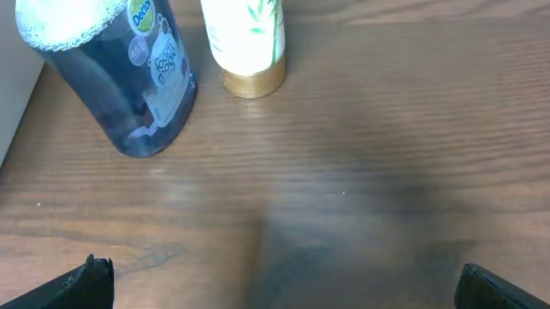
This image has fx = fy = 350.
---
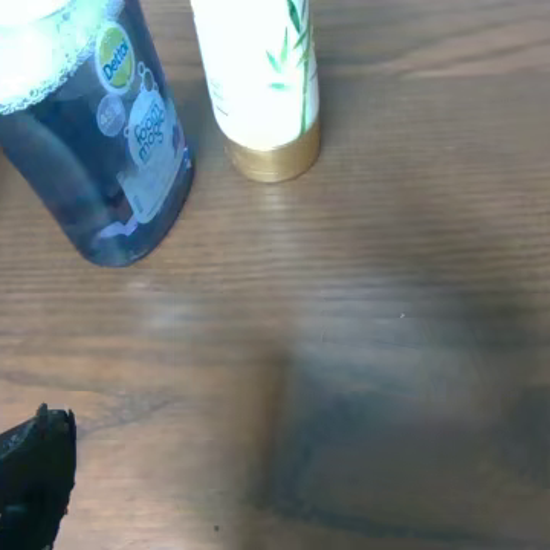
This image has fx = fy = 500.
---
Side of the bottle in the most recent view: left.
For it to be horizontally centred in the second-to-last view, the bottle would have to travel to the right.
